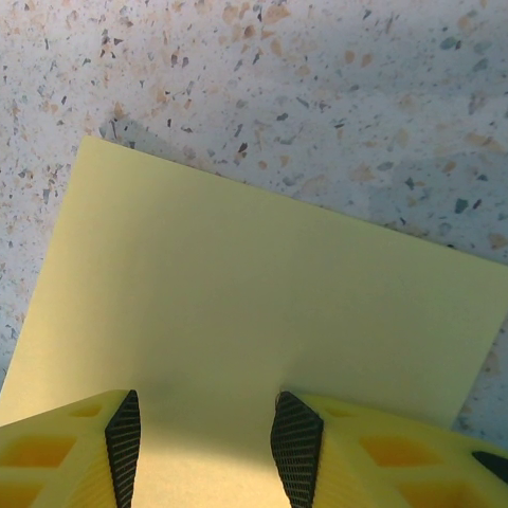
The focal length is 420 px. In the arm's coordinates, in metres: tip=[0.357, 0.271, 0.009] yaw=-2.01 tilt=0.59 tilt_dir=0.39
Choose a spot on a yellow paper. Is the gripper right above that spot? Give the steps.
Yellow paper: at (202, 291)
Going straight down, the gripper lands at: (217, 409)
Offset right in the image ≈ -0.004 m
Offset up in the image ≈ 0.027 m
Image right, in the arm's axes = (cos(yaw), sin(yaw)) = (cos(-2.01), sin(-2.01)) = (-0.425, -0.905)
Image up, in the arm's axes = (-sin(yaw), cos(yaw)) = (0.905, -0.425)
Move = offset right × image right + offset up × image up = -0.004 × (-0.425, -0.905) + 0.027 × (0.905, -0.425) = (0.026, -0.008) m
Target = tip + move = (0.357, 0.271) + (0.026, -0.008) = (0.383, 0.263) m
Distance to move = √(0.026² + (-0.008)²) = 0.027 m
Lined up (within 0.02 m)? 0.027 ≥ 0.02, so no
